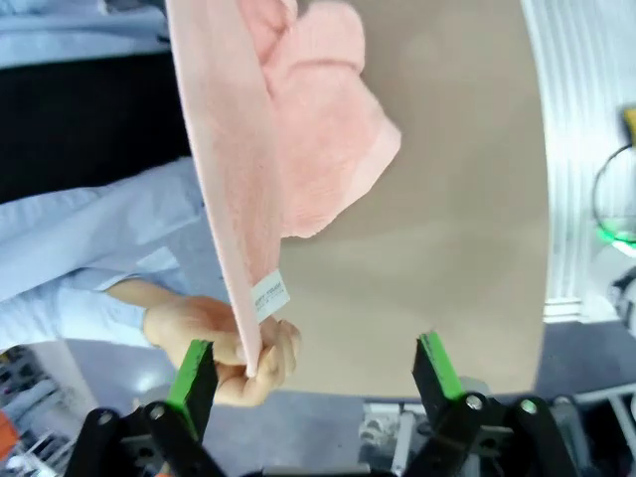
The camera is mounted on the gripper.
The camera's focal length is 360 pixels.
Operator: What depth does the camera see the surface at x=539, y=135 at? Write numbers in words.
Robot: Eighteen inches.
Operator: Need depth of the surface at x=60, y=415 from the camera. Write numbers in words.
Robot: One hundred twenty-three inches.
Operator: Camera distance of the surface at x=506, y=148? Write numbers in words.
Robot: Nineteen inches.
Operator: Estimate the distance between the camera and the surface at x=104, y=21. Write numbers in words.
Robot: Seventeen inches.
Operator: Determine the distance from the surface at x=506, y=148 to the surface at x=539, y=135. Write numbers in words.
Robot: Two inches.
